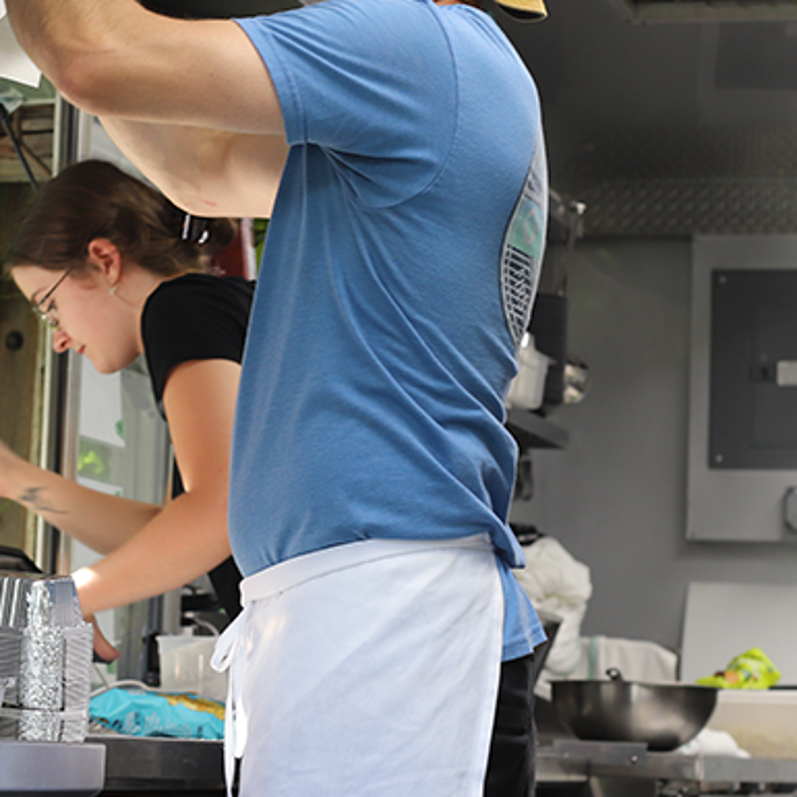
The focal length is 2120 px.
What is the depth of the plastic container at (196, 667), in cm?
347.3
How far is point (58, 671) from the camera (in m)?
2.191
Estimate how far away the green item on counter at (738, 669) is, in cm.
695.1
